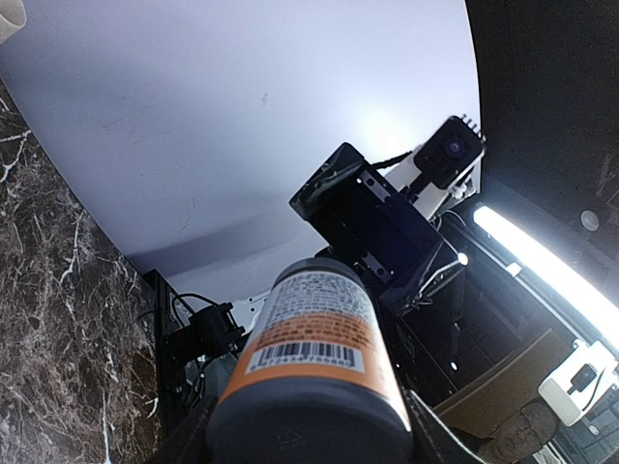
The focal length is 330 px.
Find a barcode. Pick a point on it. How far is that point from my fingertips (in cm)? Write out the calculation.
Where the fingertips would meet: at (309, 408), depth ≈ 9.2 cm
Barcode: at (336, 355), depth ≈ 7.5 cm
Forward = object depth - fingertip depth = 7.5 - 9.2 = -1.7 cm
Right of the fingertips ≈ 0.6 cm
Down from the fingertips ≈ -2.5 cm
Total distance = √(forward² + right² + down²) = √((-1.7)² + 0.6² + (-2.5)²) = 3.1 cm
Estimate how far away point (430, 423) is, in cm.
7.1
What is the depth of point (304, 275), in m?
0.133
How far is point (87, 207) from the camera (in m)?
0.579
